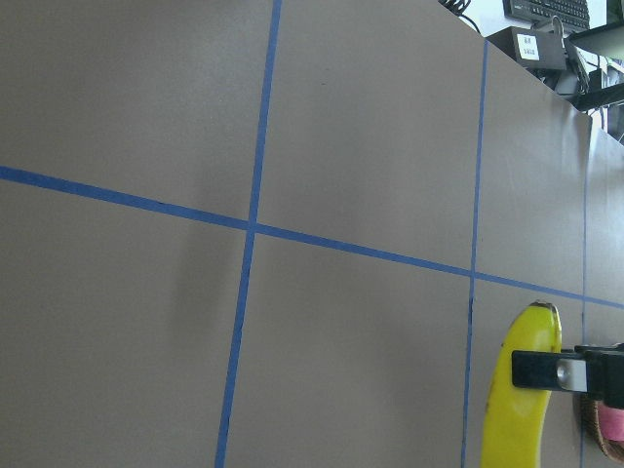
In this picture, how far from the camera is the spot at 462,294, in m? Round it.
0.67 m.
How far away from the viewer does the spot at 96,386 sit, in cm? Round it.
37 cm.
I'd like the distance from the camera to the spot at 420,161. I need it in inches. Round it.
25 in.
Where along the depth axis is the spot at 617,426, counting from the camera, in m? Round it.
0.84 m.
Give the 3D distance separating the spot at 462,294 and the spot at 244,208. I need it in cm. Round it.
38 cm.
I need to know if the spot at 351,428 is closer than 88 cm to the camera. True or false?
True.
